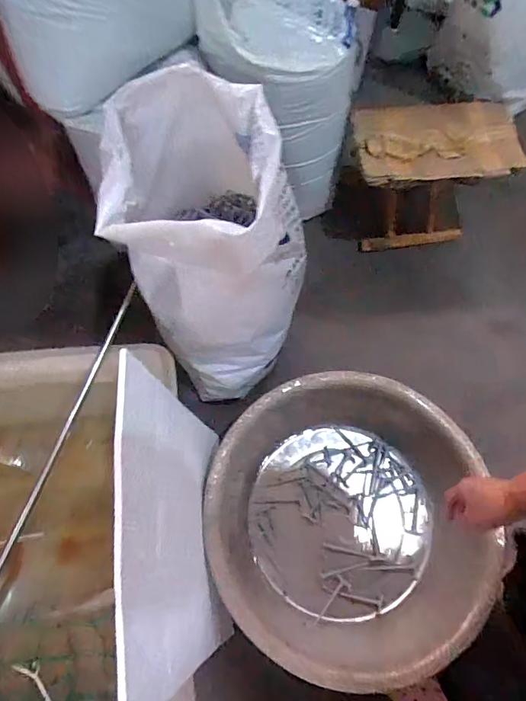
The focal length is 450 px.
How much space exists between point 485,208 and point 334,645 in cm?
128.6

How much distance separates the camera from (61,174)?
1.10m

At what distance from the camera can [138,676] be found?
18.82 inches

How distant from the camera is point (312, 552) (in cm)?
96.5

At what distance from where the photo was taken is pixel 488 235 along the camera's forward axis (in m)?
1.50

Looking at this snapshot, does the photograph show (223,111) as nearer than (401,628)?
Yes

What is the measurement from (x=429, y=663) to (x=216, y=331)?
677mm

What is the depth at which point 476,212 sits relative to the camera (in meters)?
1.42

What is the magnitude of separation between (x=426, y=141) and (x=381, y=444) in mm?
745

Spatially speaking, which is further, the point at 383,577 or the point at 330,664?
the point at 383,577

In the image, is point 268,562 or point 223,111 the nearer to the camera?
point 223,111

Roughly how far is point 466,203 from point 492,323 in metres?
0.38

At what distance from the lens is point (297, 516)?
39.10 inches

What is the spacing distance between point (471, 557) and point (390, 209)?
0.95 metres

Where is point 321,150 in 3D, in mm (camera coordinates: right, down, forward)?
(149, -510, 1146)

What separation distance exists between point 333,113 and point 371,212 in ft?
1.11

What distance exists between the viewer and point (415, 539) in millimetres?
976

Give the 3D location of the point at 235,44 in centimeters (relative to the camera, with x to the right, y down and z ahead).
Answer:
(-5.7, -62.9, 92.3)

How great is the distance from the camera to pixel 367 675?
0.75 m

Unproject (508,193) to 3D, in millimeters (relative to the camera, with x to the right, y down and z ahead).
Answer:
(772, -493, 1414)

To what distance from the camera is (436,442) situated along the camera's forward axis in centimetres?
101.1

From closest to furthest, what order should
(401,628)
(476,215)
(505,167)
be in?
(401,628), (505,167), (476,215)

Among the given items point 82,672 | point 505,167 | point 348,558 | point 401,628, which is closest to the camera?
point 82,672
